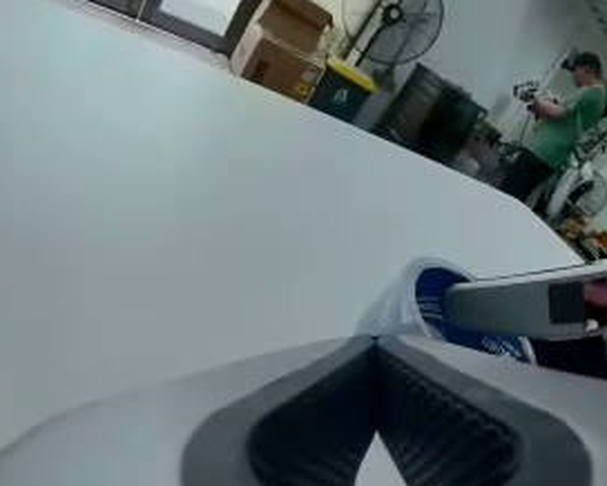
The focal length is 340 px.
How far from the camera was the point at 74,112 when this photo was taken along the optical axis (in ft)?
0.674

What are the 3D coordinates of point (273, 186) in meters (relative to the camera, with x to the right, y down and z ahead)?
(-0.024, -0.044, 0.267)

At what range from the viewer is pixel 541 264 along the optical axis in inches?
17.85

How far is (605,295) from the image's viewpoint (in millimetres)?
119

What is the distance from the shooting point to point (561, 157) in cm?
164.2

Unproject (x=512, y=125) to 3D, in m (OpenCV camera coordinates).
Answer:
(2.492, -1.356, 3.371)

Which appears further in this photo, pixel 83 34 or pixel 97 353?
pixel 83 34

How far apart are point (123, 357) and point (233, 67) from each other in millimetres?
2504

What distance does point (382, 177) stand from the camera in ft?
1.253

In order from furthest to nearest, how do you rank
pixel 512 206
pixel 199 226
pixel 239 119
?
1. pixel 512 206
2. pixel 239 119
3. pixel 199 226

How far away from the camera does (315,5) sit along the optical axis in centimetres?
193.2

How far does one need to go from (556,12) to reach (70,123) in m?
4.106

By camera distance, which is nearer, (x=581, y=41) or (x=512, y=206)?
(x=512, y=206)

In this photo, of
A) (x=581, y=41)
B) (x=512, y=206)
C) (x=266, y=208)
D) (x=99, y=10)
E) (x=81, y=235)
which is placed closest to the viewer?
(x=81, y=235)

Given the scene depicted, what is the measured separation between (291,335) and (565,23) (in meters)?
4.260

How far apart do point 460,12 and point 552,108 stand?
140.4 cm

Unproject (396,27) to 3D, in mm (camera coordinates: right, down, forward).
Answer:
(693, -1702, 2244)

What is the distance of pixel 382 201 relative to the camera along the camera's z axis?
0.341 metres

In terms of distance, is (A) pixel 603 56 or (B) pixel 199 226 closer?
(B) pixel 199 226

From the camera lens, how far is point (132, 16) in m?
2.108

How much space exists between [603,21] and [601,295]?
178.27 inches

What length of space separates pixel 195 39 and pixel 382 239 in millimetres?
2775

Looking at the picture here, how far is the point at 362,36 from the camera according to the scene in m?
2.496
